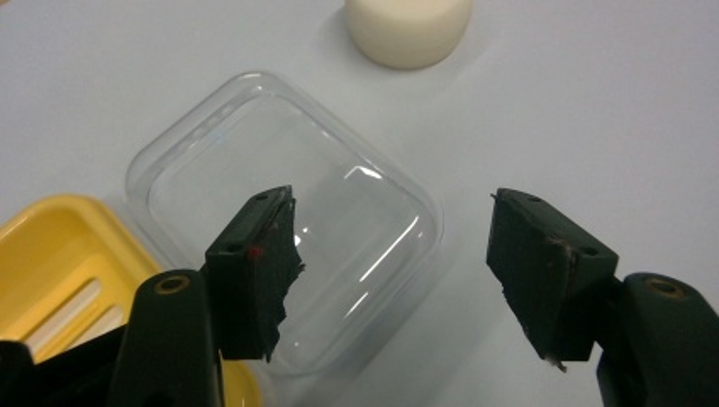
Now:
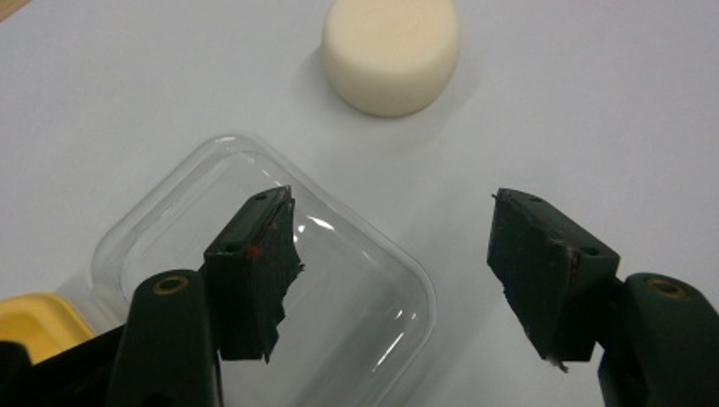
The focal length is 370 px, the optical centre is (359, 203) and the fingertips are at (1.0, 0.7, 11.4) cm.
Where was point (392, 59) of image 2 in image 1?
[408, 8]
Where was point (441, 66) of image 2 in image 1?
[453, 21]
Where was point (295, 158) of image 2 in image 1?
[318, 98]
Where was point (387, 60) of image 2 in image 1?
[404, 8]
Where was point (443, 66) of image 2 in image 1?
[454, 22]
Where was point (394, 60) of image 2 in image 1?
[410, 9]
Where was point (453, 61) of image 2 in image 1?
[465, 20]
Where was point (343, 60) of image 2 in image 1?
[363, 7]
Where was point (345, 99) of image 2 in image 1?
[363, 49]
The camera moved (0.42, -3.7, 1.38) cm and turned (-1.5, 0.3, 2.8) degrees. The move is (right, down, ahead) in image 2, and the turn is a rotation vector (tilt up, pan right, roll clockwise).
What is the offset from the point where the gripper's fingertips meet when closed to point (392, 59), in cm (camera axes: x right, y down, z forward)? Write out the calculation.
Match in image 1: (408, 8)
Lens distortion: small
With the camera's turn undone = (408, 8) rotated by (1.5, -0.3, -2.8) degrees = (397, -7)
Parallax in y = -7 - 59 = -66 px
Pixels from centre = -7 - 203 = -210 px
Depth = (focal length * move down - pixels from centre * move ahead) / parallax = (370 * (-3.7) - (-210) * 1.38) / (-66) = (-1369 - (-289.8)) / (-66) = -1079.2 / (-66) = 16.4 cm
Right of the camera = (x - centre x) * depth / focal length = (392 - 359) * 16.4 / 370 = 1.5 cm
Down from the camera = (y - centre y) * depth / focal length = (59 - 203) * 16.4 / 370 = -6.4 cm
Offset = (right, down, depth) - fingertips = (1.5, -6.4, 16.4) - (1.0, 0.7, 11.4) = (0.5, -7.1, 5.0) cm
Between the fingers? no
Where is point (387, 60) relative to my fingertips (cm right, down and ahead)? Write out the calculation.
Match in image 1: (404, 8)
Lens distortion: small
With the camera's turn undone = (404, 8) rotated by (1.5, -0.3, -2.8) degrees = (393, -6)
Parallax in y = -6 - 60 = -66 px
Pixels from centre = -6 - 203 = -209 px
Depth = (focal length * move down - pixels from centre * move ahead) / parallax = (370 * (-3.7) - (-209) * 1.38) / (-66) = (-1369 - (-288.42)) / (-66) = -1080.58 / (-66) = 16.4 cm
Right of the camera = (x - centre x) * depth / focal length = (387 - 359) * 16.4 / 370 = 1.2 cm
Down from the camera = (y - centre y) * depth / focal length = (60 - 203) * 16.4 / 370 = -6.3 cm
Offset = (right, down, depth) - fingertips = (1.2, -6.3, 16.4) - (1.0, 0.7, 11.4) = (0.2, -7.0, 5.0) cm
Between the fingers? no
